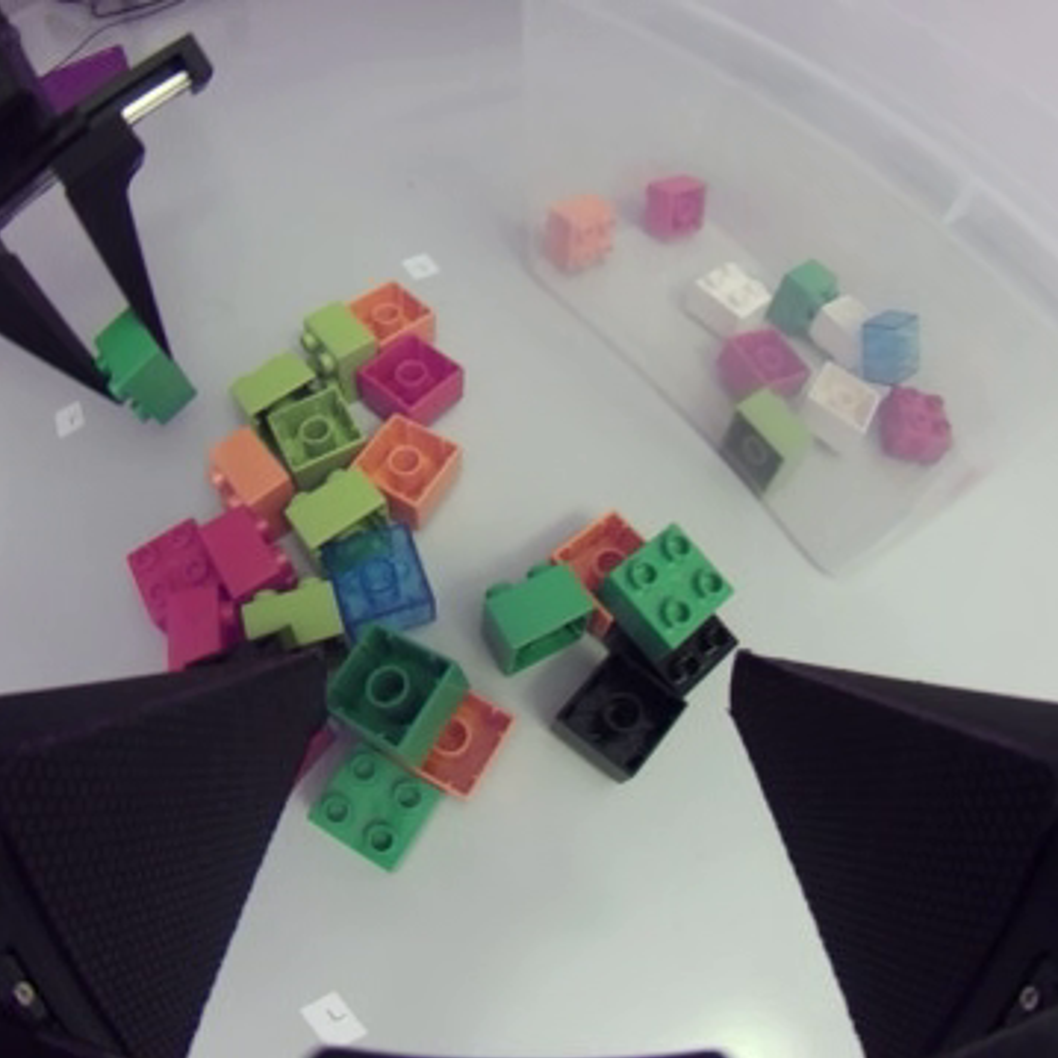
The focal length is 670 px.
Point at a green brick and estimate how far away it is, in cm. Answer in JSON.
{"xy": [664, 590], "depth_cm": 20.8}
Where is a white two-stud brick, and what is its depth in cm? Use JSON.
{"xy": [841, 399], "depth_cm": 20.7}
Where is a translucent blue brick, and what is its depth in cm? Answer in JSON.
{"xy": [894, 325], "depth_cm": 17.1}
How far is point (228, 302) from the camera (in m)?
0.315
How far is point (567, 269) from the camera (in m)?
0.309
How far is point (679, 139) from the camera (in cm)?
20.1
